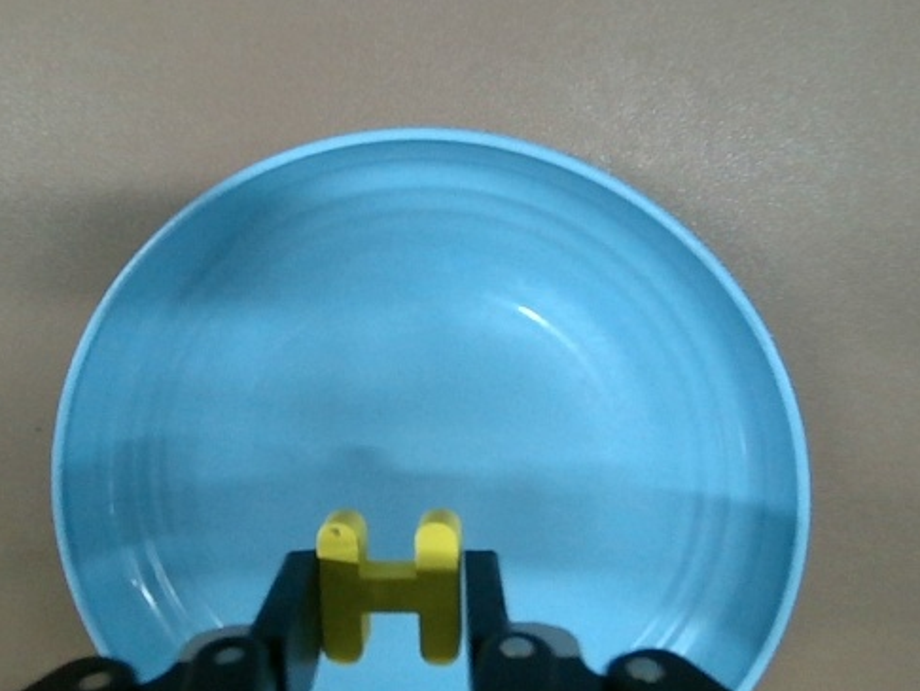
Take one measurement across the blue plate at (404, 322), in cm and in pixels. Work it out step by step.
Actual span ≈ 18.8 cm
Opposite edges: (65, 395), (799, 418)
Apparent span = √((799 − 65)² + (418 − 395)²) = 734 px
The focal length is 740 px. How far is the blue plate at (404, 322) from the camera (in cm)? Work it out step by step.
Depth = focal length × actual span / apparent span = 740 × 18.8 / 734 = 19.0 cm
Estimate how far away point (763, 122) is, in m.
0.195
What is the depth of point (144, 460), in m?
0.208
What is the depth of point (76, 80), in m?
0.206
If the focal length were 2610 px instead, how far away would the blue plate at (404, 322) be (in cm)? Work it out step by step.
Depth = focal length × actual span / apparent span = 2610 × 18.8 / 734 = 66.9 cm
